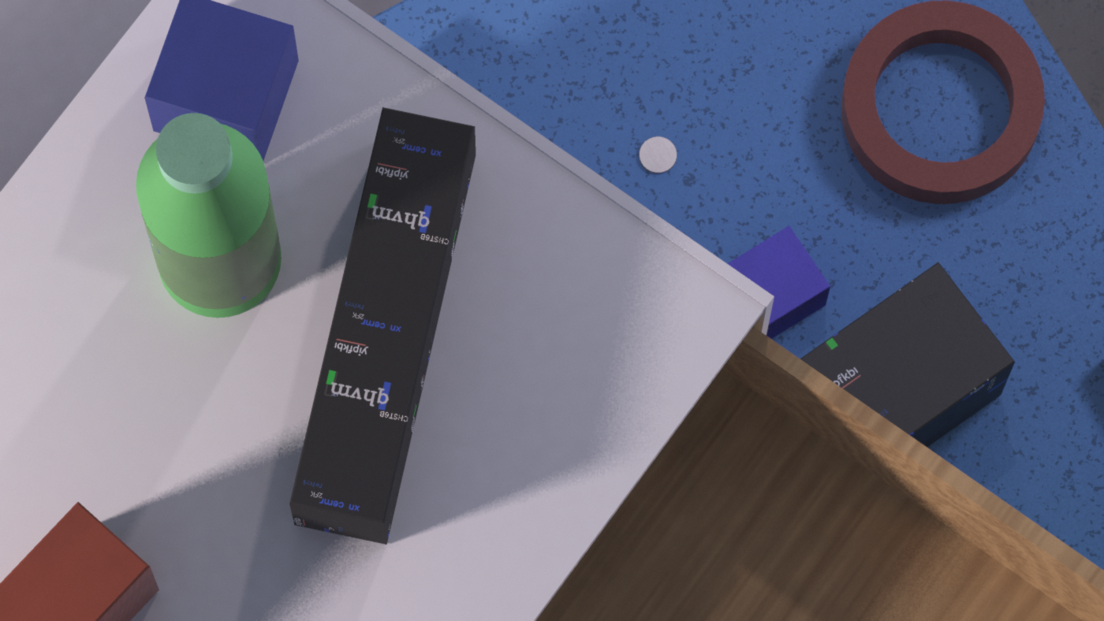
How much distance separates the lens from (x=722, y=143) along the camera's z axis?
252.7cm

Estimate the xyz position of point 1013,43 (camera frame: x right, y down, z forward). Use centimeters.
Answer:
(25.3, -14.6, 251.7)

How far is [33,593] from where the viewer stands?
1.92 metres

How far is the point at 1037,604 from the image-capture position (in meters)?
2.07

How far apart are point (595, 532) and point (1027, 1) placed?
1.61m

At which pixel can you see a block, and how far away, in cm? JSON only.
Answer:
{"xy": [785, 279], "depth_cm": 246.5}

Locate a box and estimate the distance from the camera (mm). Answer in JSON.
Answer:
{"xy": [383, 326], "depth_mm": 1956}

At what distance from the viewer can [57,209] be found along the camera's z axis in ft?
6.61

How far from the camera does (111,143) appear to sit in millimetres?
2022

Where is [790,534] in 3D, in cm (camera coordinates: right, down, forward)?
(10.8, 10.1, 207.3)

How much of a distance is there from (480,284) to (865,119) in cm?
54.6

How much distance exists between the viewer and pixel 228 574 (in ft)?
6.47

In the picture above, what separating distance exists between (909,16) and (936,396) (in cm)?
23.3

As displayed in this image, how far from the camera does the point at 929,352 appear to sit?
2.42 metres

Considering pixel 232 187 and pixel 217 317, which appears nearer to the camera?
pixel 232 187

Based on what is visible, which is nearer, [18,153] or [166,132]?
[166,132]

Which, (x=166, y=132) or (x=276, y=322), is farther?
(x=276, y=322)

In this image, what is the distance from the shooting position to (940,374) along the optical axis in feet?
7.93

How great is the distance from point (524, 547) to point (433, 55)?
614 millimetres
